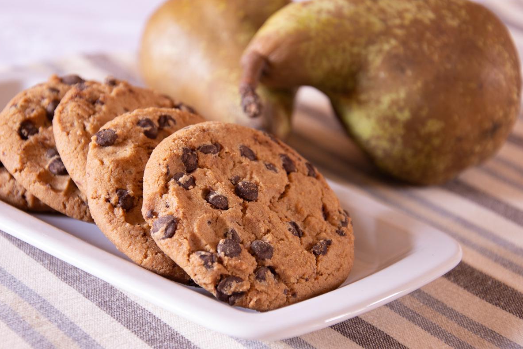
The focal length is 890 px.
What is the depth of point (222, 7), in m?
0.364
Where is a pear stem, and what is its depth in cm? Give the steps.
Location: (251, 83)
Endpoints: (249, 117), (254, 51)
Size in the image = √((254 - 249)² + (117 - 51)²) = 66 px
Actual size ≈ 2.3 cm
Distance = focal length · actual size / size in the image = 890 · 2.3 / 66 = 31.0 cm
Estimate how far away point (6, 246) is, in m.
0.273
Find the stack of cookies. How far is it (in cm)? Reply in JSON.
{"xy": [167, 187], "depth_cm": 24.3}
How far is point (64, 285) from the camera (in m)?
0.260
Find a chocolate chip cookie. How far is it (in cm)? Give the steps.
Location: (246, 216)
Endpoints: (151, 155), (343, 280)
Size in the image = √((343 - 151)² + (280 - 155)²) = 229 px
Actual size ≈ 6.4 cm
Distance = focal length · actual size / size in the image = 890 · 6.4 / 229 = 24.9 cm
